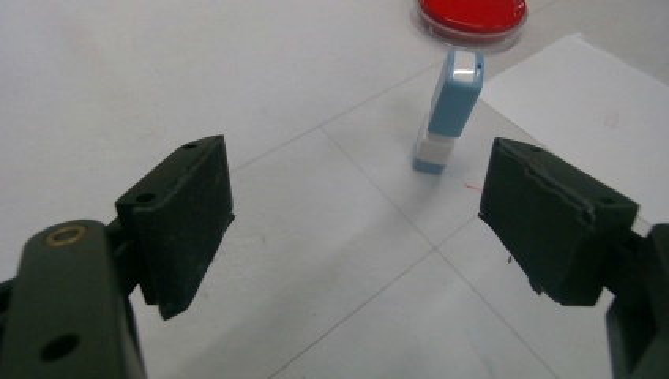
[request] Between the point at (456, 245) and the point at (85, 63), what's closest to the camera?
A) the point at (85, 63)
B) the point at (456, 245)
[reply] B
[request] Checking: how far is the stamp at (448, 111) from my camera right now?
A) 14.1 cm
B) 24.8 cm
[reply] A
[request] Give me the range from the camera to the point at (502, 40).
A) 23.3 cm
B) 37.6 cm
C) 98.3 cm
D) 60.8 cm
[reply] A
